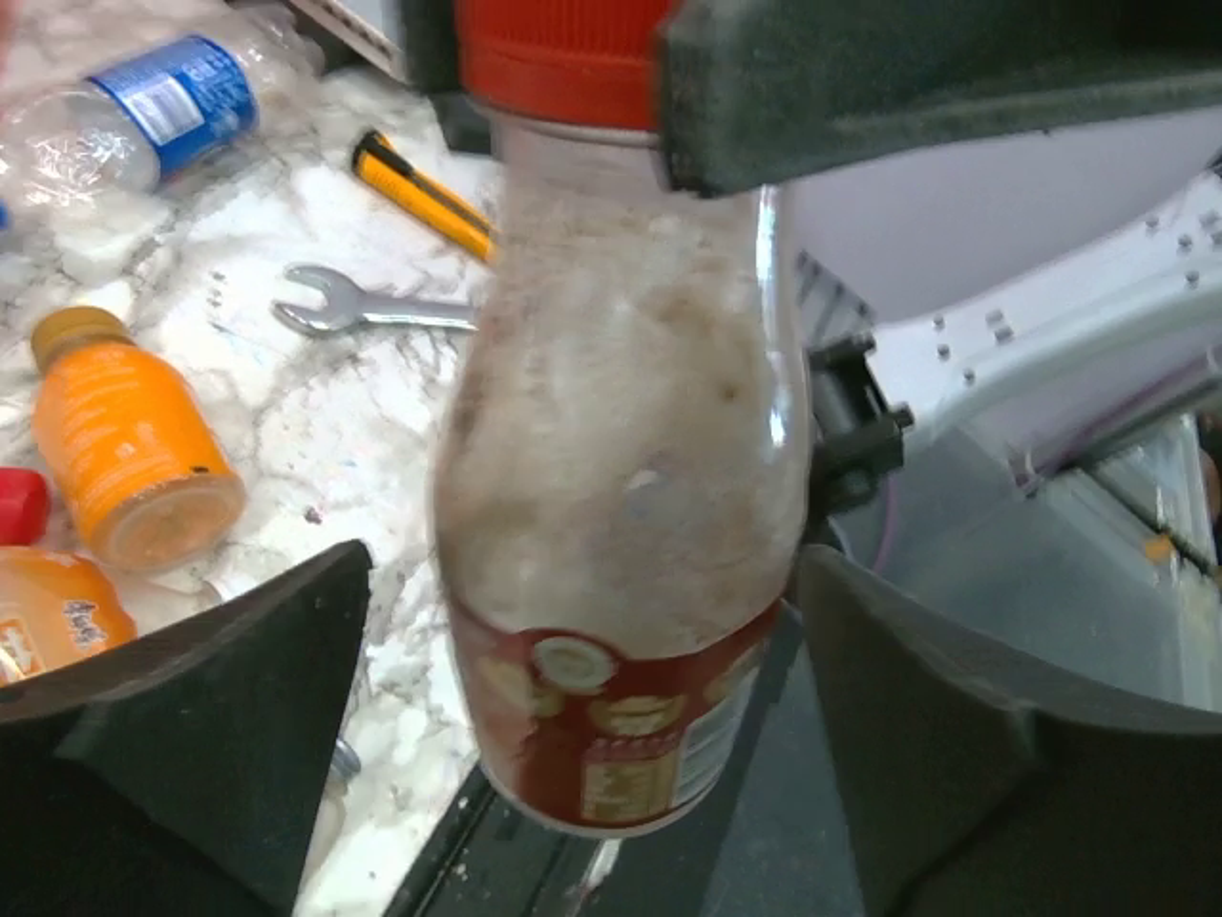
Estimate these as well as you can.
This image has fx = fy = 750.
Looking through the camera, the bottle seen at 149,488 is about 29.2 cm away.
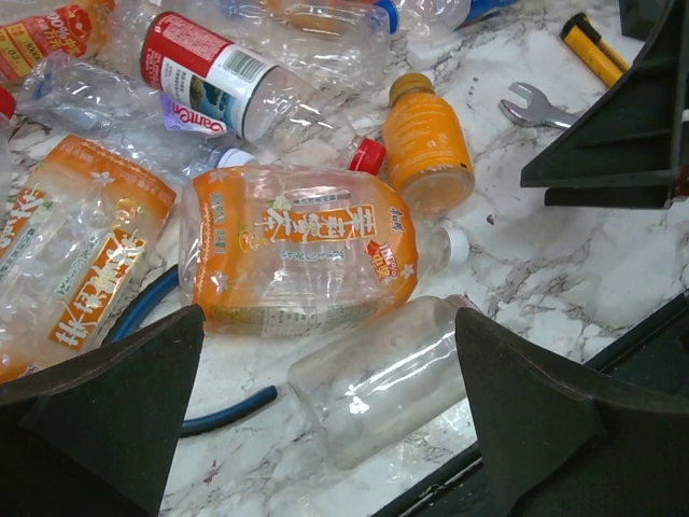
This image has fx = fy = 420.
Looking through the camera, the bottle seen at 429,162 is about 30.1 cm away.
